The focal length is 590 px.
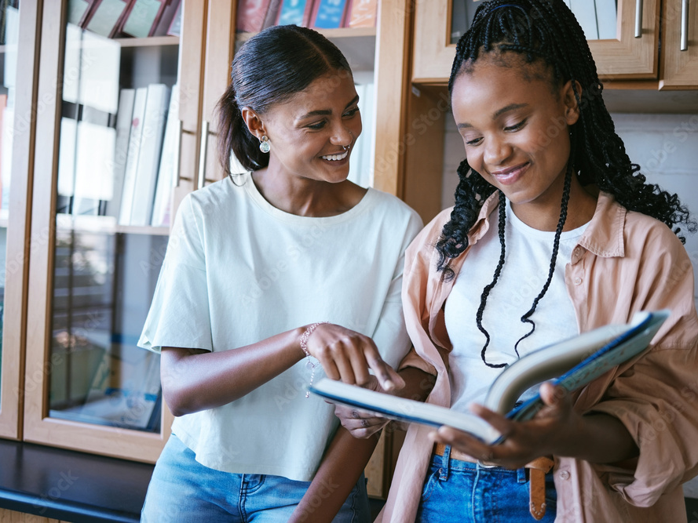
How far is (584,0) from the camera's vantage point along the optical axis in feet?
3.87

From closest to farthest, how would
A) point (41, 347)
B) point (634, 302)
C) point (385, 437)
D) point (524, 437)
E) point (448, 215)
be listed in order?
point (524, 437) → point (634, 302) → point (448, 215) → point (385, 437) → point (41, 347)

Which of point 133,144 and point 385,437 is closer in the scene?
point 385,437

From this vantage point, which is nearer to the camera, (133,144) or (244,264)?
(244,264)

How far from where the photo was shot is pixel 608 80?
3.91 ft

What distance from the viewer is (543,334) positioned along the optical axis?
84 centimetres

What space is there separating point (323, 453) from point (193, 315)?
344mm

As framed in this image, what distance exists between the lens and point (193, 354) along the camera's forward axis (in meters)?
1.09

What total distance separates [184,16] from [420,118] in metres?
0.63

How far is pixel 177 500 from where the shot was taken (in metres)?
1.08

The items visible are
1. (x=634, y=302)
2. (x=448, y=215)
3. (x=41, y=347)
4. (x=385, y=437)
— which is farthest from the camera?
(x=41, y=347)

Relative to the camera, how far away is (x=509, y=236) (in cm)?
94

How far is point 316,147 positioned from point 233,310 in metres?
0.34

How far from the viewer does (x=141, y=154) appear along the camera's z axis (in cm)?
161

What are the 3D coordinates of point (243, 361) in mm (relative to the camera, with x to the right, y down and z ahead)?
(-172, 163, 971)

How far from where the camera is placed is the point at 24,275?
1577 millimetres

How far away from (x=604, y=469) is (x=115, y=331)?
4.33 ft

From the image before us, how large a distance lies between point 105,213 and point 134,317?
0.29 meters

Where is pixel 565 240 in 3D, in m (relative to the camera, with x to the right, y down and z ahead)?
(0.33, -0.03, 0.88)

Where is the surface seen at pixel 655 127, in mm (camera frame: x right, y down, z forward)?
(763, -334, 1462)

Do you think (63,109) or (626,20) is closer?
(626,20)

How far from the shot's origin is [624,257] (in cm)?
83

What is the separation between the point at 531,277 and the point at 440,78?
57 cm
